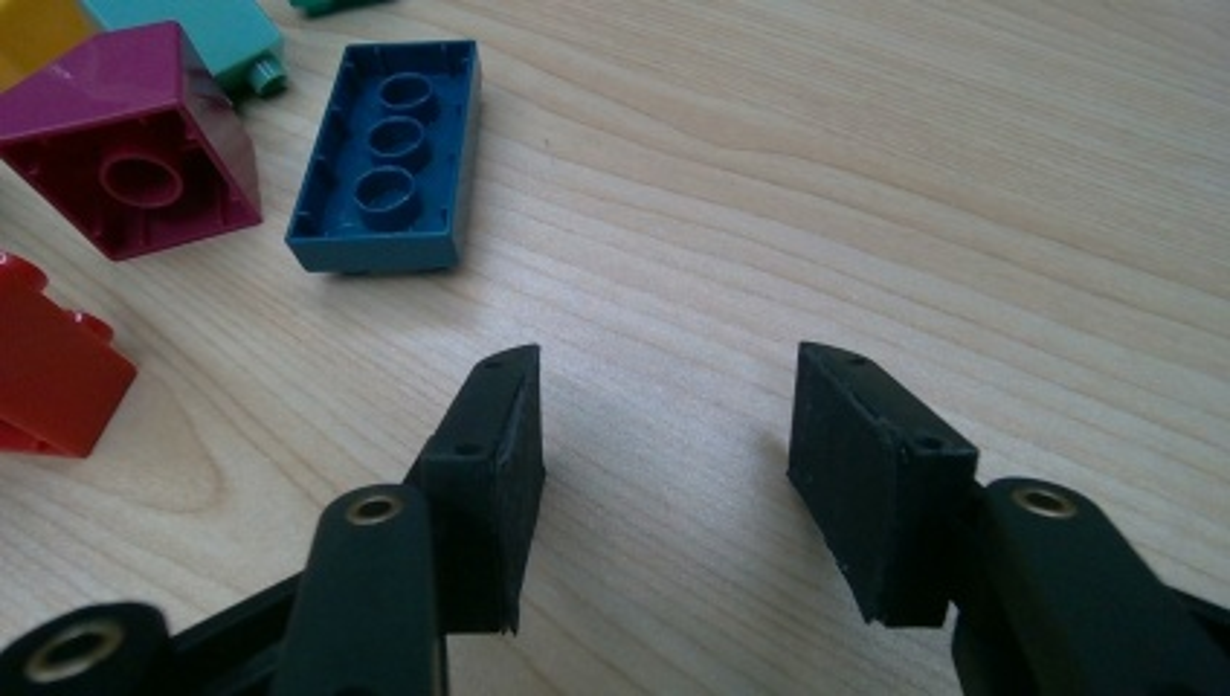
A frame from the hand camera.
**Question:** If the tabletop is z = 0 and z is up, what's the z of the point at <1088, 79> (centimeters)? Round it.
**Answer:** 0 cm

